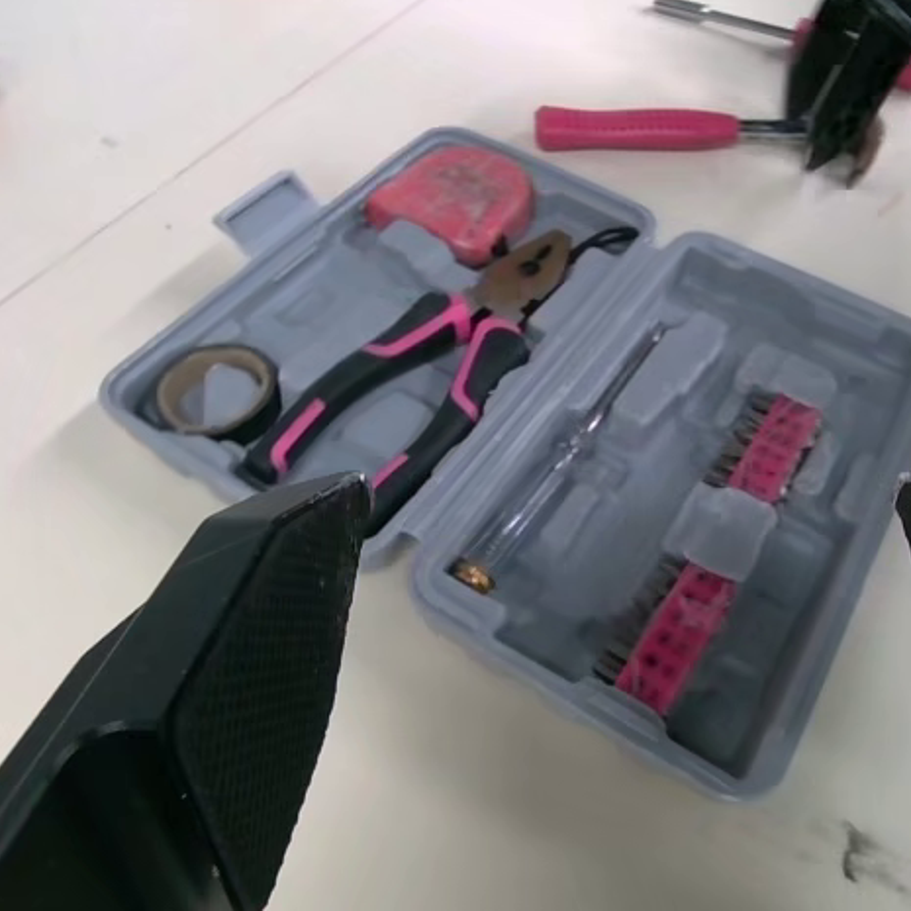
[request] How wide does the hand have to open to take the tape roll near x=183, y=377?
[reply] 1.6 in
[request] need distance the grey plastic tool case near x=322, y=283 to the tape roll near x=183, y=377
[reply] 2.5 in
